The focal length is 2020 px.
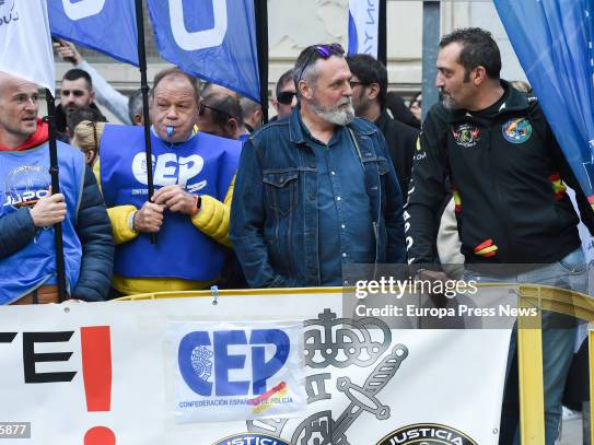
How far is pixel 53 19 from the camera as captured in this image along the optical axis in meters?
9.92

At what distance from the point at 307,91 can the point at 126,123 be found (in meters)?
6.97

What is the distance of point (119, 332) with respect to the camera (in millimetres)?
8952

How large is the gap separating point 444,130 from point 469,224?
48 centimetres

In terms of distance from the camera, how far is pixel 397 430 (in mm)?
8838

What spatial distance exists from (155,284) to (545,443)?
7.23 ft

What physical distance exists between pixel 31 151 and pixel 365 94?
113 inches

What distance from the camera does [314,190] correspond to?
952 centimetres

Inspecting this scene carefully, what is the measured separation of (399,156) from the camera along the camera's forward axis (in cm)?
1169

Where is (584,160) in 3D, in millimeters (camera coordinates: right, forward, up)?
(1258, 8844, 273)

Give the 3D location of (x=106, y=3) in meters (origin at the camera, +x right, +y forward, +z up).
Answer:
(-0.94, 9.99, 1.08)

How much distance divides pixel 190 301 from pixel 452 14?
13872 millimetres

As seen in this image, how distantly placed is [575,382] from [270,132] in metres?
1.90

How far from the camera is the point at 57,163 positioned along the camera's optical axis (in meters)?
9.35

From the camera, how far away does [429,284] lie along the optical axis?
9.09 meters

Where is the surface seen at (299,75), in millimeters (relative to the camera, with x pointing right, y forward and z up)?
(11, 9992, 725)

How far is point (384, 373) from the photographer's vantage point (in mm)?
8890

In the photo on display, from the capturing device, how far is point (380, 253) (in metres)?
9.63
